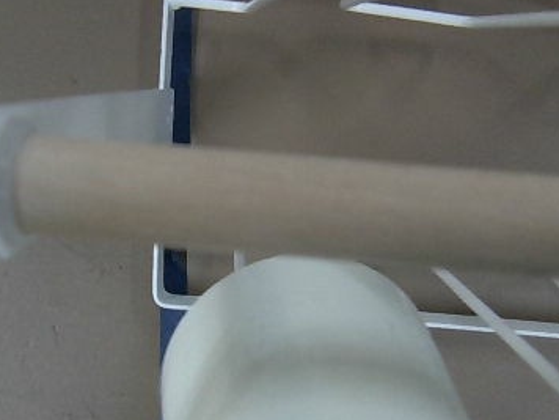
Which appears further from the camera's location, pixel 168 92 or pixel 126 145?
pixel 168 92

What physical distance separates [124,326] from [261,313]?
0.130 meters

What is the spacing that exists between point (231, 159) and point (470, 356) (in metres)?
0.208

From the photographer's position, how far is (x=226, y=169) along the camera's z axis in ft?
0.301

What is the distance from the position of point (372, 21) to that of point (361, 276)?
0.112 meters

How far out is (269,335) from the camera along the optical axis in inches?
5.84

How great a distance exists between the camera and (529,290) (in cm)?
27.0

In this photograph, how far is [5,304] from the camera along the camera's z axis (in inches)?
10.74

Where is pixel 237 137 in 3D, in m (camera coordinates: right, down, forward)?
(-0.015, -0.025, 0.261)

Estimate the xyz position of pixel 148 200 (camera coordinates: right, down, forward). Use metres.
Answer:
(-0.016, -0.001, 0.090)

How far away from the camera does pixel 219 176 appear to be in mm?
91

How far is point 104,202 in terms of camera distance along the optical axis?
9.0 cm

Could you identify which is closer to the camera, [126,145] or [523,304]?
[126,145]

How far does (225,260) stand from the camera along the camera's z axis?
0.268m

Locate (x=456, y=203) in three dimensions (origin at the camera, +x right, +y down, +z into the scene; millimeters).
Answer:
(21, -1, 91)

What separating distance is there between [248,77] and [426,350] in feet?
0.444

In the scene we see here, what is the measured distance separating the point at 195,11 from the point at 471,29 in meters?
0.094

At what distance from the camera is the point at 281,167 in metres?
0.092

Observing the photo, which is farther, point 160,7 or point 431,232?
point 160,7

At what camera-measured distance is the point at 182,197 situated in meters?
0.091

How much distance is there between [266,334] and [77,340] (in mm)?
148
